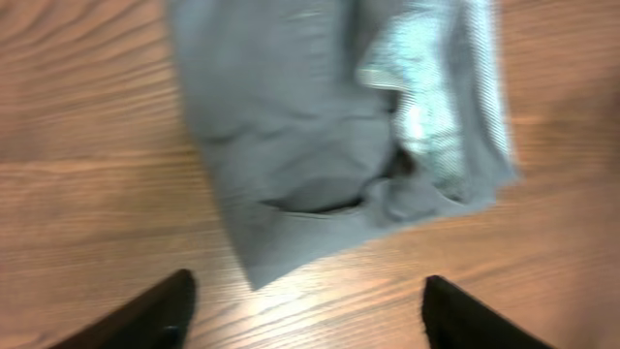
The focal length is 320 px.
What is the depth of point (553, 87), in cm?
31.6
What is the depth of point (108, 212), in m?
0.280
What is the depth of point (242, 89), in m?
0.272
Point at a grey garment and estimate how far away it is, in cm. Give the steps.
Pixel: (322, 188)
Edges: (200, 146), (501, 101)
Apparent size = √((501 − 200)² + (146 − 101)²) = 304 px
True size ≈ 28.9 cm
Distance = focal length × true size / apparent size = 320 × 28.9 / 304 = 30.4 cm
